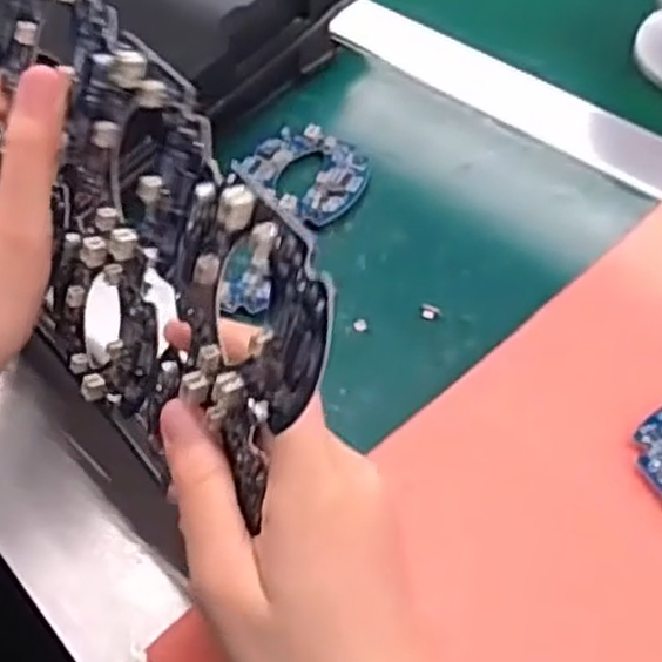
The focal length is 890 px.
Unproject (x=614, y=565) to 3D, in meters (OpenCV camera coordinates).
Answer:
(0.105, 0.090, 0.351)

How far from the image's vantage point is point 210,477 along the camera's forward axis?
0.860 feet

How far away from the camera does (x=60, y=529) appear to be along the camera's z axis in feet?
1.190

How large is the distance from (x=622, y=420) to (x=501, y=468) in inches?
2.26

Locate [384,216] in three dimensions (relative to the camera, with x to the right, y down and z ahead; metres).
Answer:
(0.024, -0.057, 0.483)

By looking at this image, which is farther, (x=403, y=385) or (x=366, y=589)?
(x=403, y=385)

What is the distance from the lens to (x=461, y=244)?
0.472 m

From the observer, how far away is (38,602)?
0.332m

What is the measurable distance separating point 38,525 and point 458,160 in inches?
11.70

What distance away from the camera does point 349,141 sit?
512mm

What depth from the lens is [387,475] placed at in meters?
0.355

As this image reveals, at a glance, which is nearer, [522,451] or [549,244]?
[522,451]

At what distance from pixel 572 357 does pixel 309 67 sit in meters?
0.242

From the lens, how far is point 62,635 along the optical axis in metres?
0.323

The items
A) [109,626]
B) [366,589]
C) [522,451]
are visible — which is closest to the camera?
[366,589]

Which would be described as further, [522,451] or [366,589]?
[522,451]

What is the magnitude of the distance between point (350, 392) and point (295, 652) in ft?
0.568

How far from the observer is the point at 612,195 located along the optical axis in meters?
0.494

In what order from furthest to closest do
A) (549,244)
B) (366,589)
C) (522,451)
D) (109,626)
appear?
(549,244) → (522,451) → (109,626) → (366,589)

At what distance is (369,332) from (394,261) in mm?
48

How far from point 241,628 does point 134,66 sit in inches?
6.59

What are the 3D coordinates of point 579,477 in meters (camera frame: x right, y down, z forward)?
(0.097, 0.060, 0.373)

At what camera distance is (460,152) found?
51.5cm
